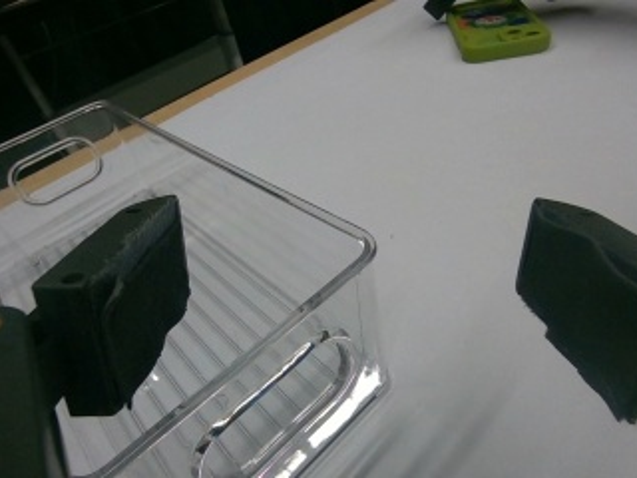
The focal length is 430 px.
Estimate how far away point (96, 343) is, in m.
0.070
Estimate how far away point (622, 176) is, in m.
0.240
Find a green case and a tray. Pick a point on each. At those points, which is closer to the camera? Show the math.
Green case: pixel (496, 28), depth: about 41.4 cm
Tray: pixel (267, 375), depth: about 11.6 cm
Compare the depths: 11.6 < 41.4
Closer to the camera: tray
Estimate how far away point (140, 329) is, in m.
0.082
